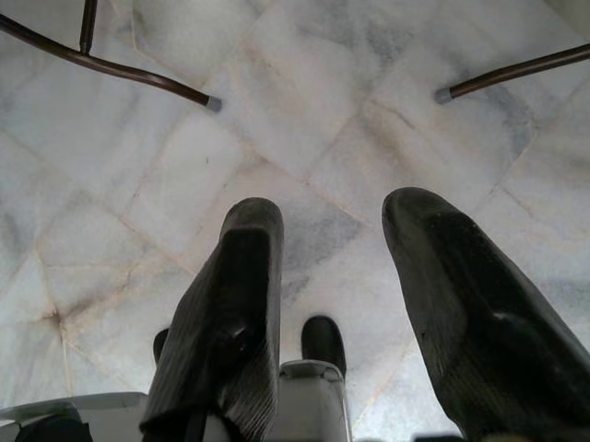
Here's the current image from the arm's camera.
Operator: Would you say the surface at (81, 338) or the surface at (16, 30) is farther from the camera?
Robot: surface at (81, 338)
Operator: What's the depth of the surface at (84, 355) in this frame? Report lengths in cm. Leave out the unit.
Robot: 69.3
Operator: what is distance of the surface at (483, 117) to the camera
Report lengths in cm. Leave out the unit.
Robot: 69.3
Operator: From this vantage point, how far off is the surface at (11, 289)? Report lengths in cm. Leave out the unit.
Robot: 72.4
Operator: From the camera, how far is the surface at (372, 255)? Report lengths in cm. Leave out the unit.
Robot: 67.2
